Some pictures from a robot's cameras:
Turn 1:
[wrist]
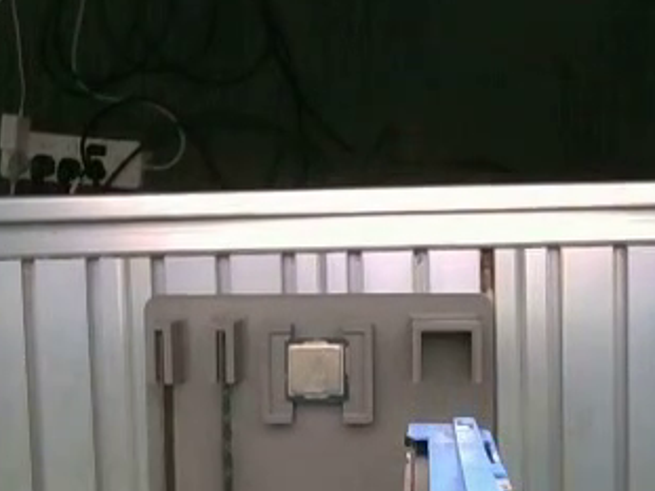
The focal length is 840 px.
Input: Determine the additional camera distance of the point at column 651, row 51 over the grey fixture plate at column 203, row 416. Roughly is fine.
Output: Looks like 796 mm.
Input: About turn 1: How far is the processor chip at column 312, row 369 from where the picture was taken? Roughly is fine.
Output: Looks like 487 mm.
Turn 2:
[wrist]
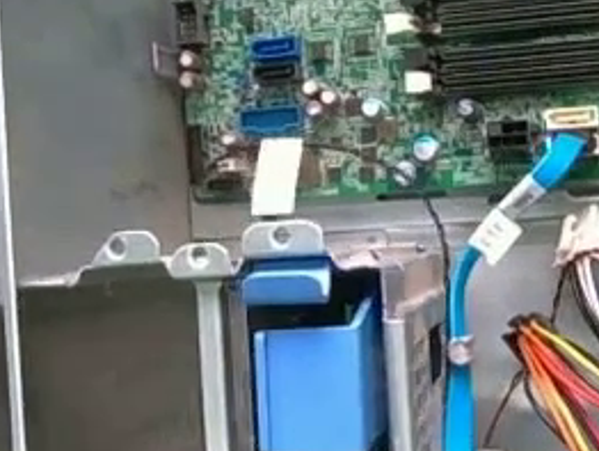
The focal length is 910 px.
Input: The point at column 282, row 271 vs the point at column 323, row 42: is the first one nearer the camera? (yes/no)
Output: yes
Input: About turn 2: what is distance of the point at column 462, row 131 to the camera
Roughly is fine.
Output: Estimated at 310 mm.
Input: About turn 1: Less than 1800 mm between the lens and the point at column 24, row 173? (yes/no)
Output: yes
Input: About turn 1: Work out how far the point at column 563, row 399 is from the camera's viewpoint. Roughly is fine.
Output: Somewhere near 489 mm.
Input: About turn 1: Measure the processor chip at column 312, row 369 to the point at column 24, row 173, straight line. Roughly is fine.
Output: They're about 1050 mm apart.
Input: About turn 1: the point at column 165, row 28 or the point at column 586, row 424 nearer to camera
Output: The point at column 586, row 424, it seems.
